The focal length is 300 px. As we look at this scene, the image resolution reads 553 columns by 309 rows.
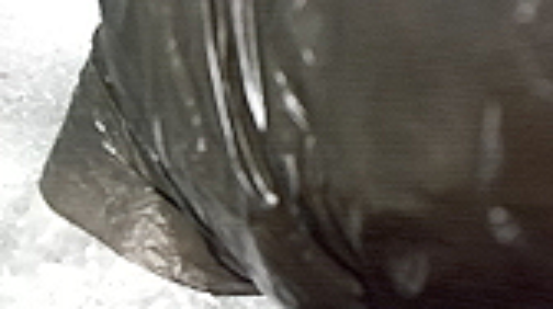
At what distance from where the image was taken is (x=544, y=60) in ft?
0.215

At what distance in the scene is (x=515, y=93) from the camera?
0.069 meters

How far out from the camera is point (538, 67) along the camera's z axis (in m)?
0.067

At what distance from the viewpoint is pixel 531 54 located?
6.5 centimetres
